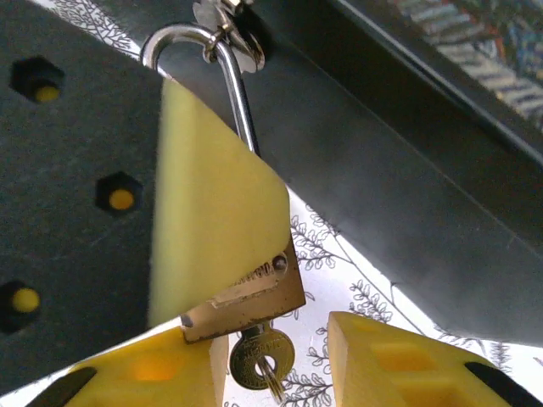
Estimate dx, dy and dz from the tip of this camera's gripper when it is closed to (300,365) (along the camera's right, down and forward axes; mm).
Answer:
(8, 21, 21)

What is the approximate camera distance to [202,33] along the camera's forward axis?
0.074 m

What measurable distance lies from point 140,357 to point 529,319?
0.092 metres

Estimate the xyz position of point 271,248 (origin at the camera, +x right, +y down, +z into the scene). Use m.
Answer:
(0.000, 0.009, 0.066)

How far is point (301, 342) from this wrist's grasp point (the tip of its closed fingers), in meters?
0.029

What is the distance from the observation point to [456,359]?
6.4cm

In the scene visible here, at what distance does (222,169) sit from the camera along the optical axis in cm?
5.2

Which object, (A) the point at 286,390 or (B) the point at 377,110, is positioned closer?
(B) the point at 377,110

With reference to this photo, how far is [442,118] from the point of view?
0.055 m

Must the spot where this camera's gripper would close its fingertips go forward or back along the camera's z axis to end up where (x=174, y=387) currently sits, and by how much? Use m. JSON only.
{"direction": "back", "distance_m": 0.035}

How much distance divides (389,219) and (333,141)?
0.029 meters

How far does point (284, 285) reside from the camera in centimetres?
7.5

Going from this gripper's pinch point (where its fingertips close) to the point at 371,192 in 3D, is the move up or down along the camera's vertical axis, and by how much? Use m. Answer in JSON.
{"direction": "up", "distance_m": 0.038}

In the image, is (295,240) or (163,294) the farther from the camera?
(295,240)

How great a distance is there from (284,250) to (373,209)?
3.5 cm

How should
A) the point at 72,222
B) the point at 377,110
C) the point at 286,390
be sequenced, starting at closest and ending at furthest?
1. the point at 72,222
2. the point at 377,110
3. the point at 286,390

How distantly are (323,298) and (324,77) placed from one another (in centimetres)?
8.2

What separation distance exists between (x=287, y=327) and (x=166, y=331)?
51mm

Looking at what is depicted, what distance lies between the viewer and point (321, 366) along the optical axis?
0.377 ft

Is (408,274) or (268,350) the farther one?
(408,274)

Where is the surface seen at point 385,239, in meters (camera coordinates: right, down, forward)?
(0.036, 0.012, 0.105)

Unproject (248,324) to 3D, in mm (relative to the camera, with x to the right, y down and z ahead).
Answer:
(-6, 26, 72)

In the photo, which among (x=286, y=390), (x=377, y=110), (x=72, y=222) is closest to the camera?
(x=72, y=222)

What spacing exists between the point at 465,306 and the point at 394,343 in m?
0.043

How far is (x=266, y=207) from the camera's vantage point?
6.5 centimetres

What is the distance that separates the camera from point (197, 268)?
46 millimetres

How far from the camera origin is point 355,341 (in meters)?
0.072
